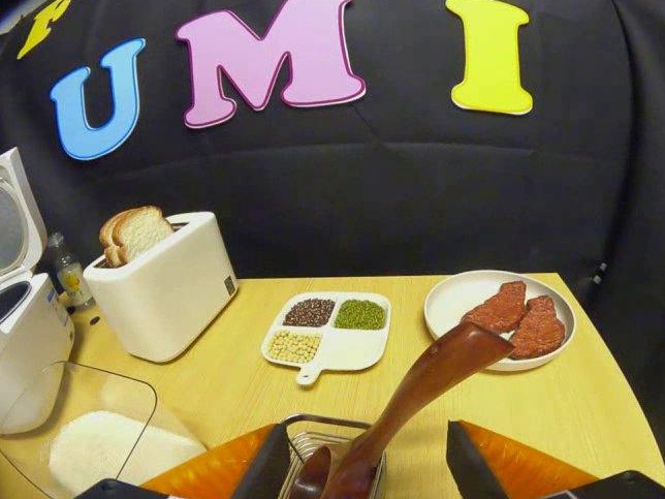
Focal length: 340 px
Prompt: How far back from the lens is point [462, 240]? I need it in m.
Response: 0.621 m

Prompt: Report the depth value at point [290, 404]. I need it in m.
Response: 0.311 m

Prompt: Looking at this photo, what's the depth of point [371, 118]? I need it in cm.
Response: 53.9 cm

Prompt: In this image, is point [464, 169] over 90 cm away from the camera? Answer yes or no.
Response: no

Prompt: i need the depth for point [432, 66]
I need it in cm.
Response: 47.9 cm

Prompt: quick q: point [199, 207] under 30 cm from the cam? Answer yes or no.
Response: no

